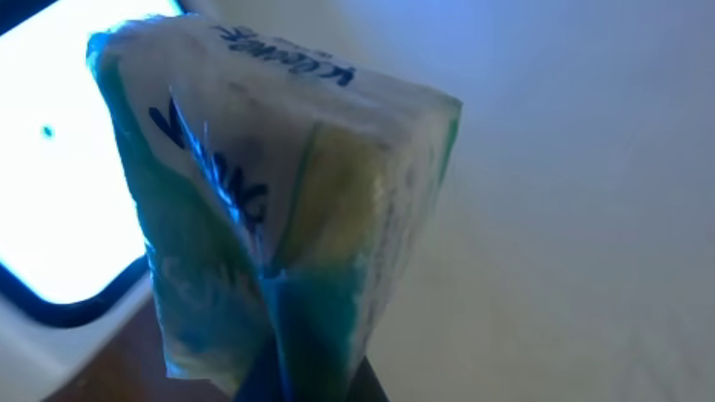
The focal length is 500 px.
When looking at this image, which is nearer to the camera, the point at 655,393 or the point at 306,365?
the point at 306,365

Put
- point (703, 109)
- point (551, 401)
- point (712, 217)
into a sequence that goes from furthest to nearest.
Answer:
point (551, 401) > point (712, 217) > point (703, 109)

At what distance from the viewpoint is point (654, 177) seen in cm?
18.9

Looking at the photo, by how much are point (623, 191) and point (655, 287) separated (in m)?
0.060

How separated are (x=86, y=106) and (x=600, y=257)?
20.7 cm

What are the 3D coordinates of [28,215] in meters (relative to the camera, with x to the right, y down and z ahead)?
(-0.079, 0.004, 0.112)

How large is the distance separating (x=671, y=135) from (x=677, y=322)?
11.0cm

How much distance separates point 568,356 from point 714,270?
9.6 centimetres

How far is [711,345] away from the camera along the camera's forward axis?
247 mm

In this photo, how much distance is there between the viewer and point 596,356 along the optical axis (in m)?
0.279

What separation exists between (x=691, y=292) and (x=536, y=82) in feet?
0.407

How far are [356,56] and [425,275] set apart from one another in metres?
0.129

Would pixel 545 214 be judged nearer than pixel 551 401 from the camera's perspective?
Yes

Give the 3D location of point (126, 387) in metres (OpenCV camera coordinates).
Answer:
(-0.099, 0.080, 0.207)

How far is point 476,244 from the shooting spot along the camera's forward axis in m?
0.239

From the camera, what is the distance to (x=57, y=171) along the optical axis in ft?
0.388

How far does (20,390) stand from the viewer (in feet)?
0.390

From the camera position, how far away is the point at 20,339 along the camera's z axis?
114mm

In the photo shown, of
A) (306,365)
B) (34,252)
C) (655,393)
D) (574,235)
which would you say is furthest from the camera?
(655,393)

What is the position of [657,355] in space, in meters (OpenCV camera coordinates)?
(0.147, 0.076, 0.263)

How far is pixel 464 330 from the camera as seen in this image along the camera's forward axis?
0.294 meters

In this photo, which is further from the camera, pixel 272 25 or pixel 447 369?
pixel 447 369

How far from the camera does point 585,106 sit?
175mm
